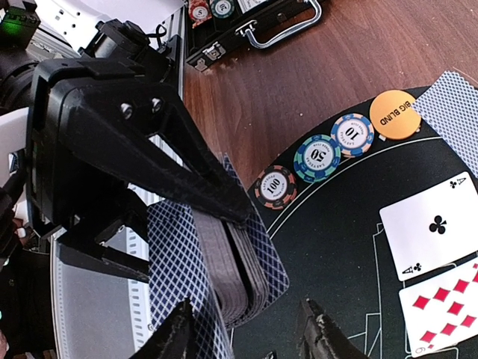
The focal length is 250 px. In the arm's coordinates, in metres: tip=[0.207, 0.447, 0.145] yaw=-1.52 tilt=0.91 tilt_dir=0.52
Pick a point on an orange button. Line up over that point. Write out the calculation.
Orange button: at (393, 119)
Where the gripper would land: (246, 313)
Error right in the picture: about 0.085 m
Error up in the picture: about 0.132 m
Picture right, in the arm's axes = (cos(yaw), sin(yaw)) = (cos(-1.52), sin(-1.52)) = (0.051, -0.999)
Picture up, in the arm's axes = (-sin(yaw), cos(yaw)) = (0.999, 0.051)
Move = error right * picture right + error up * picture up = 0.085 * (0.051, -0.999) + 0.132 * (0.999, 0.051) = (0.136, -0.078) m
Target = tip + move = (0.207, 0.447) + (0.136, -0.078) = (0.343, 0.369) m
Distance to move = sqrt(0.136^2 + (-0.078)^2) = 0.157 m
Lined up before moving (within 0.02 m)? 0.157 >= 0.02, so no
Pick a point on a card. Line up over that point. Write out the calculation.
Card: at (430, 231)
Where the gripper would land: (246, 313)
Error right in the picture: about 0.095 m
Error up in the picture: about 0.033 m
Picture right, in the arm's axes = (cos(yaw), sin(yaw)) = (cos(-1.52), sin(-1.52)) = (0.051, -0.999)
Picture up, in the arm's axes = (-sin(yaw), cos(yaw)) = (0.999, 0.051)
Move = error right * picture right + error up * picture up = 0.095 * (0.051, -0.999) + 0.033 * (0.999, 0.051) = (0.038, -0.093) m
Target = tip + move = (0.207, 0.447) + (0.038, -0.093) = (0.245, 0.354) m
Distance to move = sqrt(0.038^2 + (-0.093)^2) = 0.100 m
Lined up before moving (within 0.02 m)? 0.100 >= 0.02, so no
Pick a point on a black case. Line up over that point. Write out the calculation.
Black case: at (218, 37)
Where the gripper would land: (246, 313)
Error right in the picture: about -0.085 m
Error up in the picture: about 0.306 m
Picture right, in the arm's axes = (cos(yaw), sin(yaw)) = (cos(-1.52), sin(-1.52)) = (0.051, -0.999)
Picture up, in the arm's axes = (-sin(yaw), cos(yaw)) = (0.999, 0.051)
Move = error right * picture right + error up * picture up = -0.085 * (0.051, -0.999) + 0.306 * (0.999, 0.051) = (0.301, 0.101) m
Target = tip + move = (0.207, 0.447) + (0.301, 0.101) = (0.508, 0.548) m
Distance to move = sqrt(0.301^2 + 0.101^2) = 0.317 m
Lined up before moving (within 0.02 m)? 0.317 >= 0.02, so no
